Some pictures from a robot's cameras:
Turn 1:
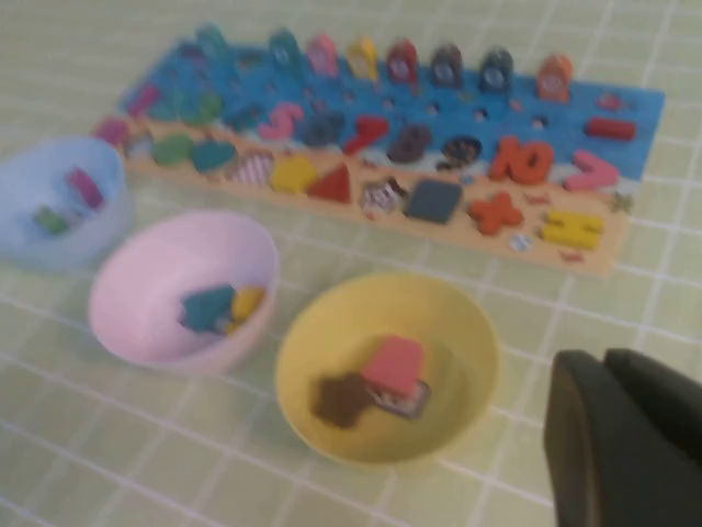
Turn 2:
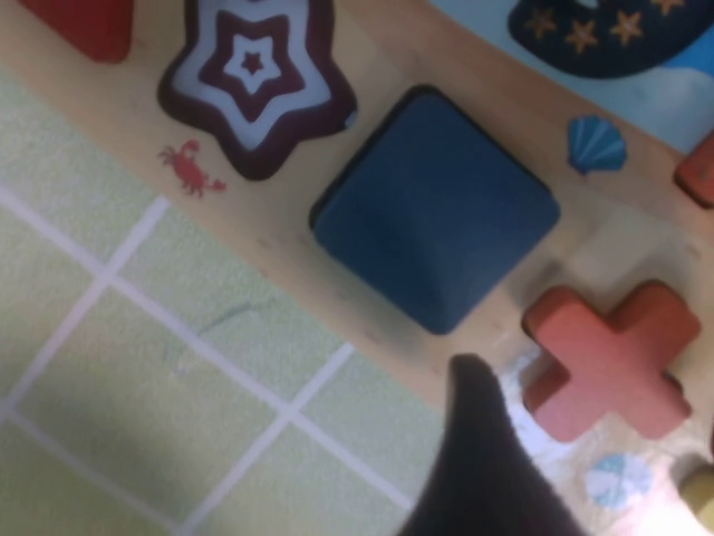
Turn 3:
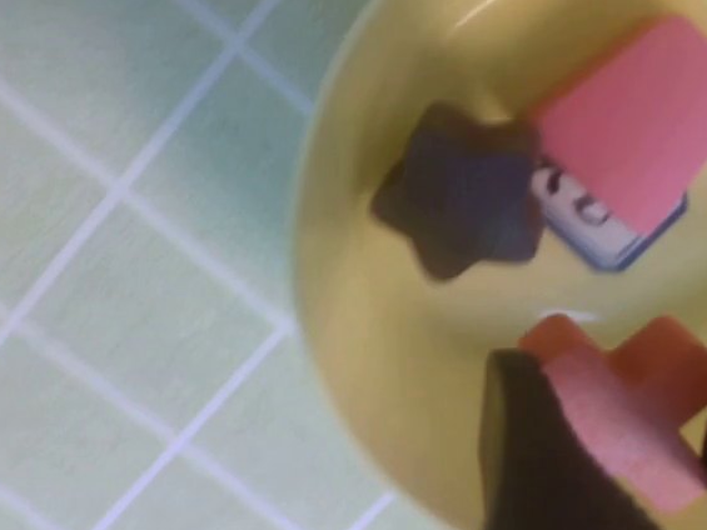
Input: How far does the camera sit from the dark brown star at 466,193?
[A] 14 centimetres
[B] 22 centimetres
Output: A
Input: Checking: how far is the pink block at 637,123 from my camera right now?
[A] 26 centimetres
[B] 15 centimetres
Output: B
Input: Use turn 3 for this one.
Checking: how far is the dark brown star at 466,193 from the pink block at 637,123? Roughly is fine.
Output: 4 centimetres
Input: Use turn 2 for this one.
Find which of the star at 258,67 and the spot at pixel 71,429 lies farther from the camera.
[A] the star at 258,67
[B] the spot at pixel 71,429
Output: B
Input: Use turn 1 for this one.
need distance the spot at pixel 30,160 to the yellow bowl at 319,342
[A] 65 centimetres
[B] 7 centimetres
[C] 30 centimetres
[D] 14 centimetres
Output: C
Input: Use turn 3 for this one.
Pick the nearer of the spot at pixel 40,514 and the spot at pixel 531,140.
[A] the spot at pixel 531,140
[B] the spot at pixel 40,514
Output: A
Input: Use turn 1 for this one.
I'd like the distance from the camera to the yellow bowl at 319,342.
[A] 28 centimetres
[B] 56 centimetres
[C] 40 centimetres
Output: C
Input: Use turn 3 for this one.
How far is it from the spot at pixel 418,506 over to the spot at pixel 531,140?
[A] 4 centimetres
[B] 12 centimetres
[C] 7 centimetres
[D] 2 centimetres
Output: C
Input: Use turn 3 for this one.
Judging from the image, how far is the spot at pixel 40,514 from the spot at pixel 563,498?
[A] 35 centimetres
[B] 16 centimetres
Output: B
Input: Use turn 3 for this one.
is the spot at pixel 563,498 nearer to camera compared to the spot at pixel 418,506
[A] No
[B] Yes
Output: B
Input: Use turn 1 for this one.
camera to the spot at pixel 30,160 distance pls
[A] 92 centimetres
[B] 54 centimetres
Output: B
